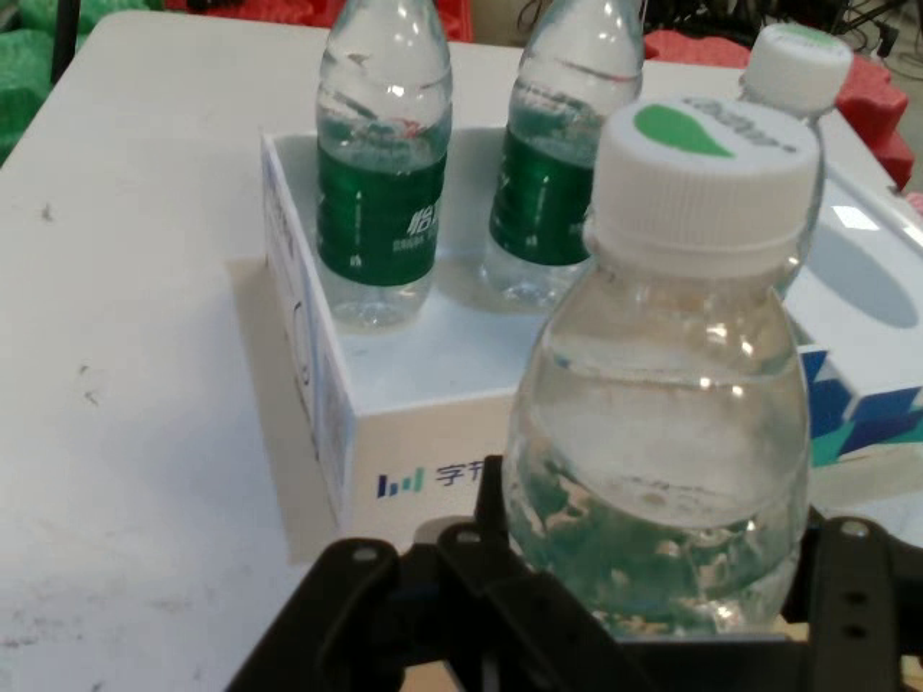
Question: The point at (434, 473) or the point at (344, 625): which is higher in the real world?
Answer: point at (344, 625)

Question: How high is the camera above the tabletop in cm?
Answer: 29.5

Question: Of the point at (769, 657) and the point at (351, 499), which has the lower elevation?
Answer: point at (351, 499)

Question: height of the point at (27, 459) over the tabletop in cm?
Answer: 0.0

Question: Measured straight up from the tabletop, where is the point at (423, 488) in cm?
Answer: 3.5

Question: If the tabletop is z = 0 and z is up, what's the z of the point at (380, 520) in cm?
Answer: 2.0

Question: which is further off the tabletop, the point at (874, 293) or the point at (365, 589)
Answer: point at (365, 589)

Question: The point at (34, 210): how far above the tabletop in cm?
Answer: 0.0

